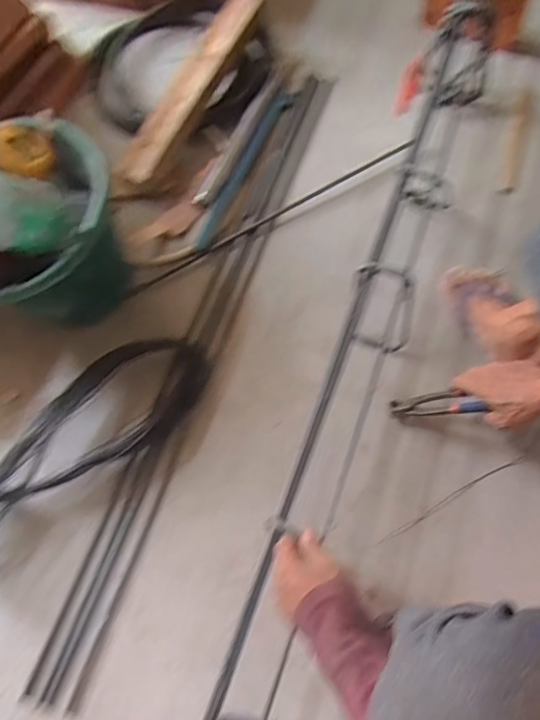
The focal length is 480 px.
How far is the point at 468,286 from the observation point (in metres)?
0.744

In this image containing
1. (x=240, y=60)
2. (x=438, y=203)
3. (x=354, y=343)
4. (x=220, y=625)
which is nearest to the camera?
(x=220, y=625)

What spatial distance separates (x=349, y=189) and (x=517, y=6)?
0.495 meters

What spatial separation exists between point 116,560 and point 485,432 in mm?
564

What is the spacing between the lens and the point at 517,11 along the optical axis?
98.8 centimetres

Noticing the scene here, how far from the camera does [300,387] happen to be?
2.444 ft

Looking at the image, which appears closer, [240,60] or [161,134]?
[161,134]

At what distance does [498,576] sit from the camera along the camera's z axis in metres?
0.563

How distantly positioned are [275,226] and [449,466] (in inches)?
19.66

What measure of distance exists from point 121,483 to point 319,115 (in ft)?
2.489

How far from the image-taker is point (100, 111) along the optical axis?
41.15 inches

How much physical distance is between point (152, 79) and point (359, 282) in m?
0.610

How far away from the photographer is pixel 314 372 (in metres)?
0.754

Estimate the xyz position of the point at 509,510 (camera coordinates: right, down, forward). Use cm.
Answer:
(34.3, 21.6, 60.6)

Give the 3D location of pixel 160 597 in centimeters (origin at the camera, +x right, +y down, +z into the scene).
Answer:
(-14.7, 33.3, 62.7)

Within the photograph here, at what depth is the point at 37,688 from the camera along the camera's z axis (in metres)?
0.607

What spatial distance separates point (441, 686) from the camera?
6.47 inches

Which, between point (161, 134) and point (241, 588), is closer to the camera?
point (241, 588)

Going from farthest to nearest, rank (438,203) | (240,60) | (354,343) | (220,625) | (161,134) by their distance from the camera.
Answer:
1. (240,60)
2. (161,134)
3. (438,203)
4. (354,343)
5. (220,625)

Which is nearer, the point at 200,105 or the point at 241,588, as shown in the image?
the point at 241,588

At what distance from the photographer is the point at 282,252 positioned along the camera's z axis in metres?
0.890

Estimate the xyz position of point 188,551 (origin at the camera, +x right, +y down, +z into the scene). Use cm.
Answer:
(-11.0, 27.7, 65.0)

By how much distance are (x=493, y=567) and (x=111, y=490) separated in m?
0.551
